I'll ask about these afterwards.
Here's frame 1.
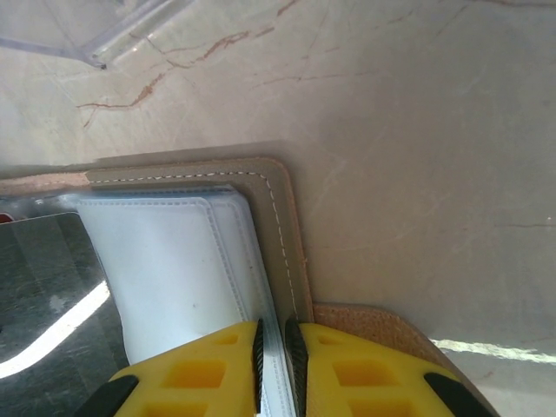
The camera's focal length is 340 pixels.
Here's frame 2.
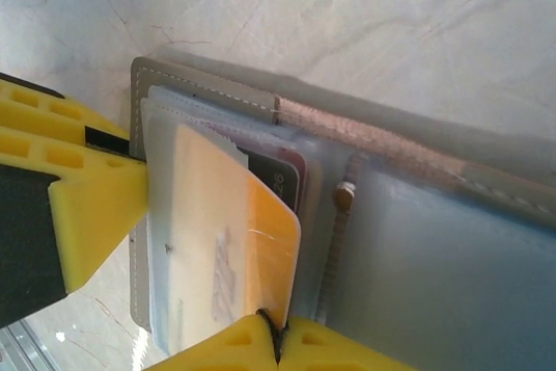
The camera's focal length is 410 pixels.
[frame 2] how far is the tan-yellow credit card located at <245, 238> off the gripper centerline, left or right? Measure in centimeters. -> Probably 0.8 cm left.
